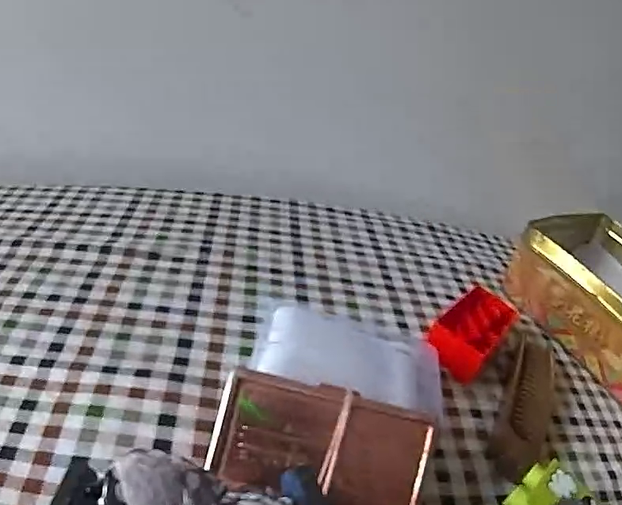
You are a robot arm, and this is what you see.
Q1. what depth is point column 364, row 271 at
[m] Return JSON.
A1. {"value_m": 0.295}

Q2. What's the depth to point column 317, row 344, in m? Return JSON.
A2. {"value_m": 0.190}

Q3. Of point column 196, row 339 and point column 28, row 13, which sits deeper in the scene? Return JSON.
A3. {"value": "point column 28, row 13"}

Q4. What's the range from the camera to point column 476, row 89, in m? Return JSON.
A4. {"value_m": 0.353}

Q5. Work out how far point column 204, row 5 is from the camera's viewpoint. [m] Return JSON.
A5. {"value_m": 0.302}

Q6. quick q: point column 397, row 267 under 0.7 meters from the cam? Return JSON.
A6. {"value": true}

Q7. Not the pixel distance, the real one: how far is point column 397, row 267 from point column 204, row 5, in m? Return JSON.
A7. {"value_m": 0.216}

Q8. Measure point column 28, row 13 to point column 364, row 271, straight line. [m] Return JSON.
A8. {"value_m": 0.292}

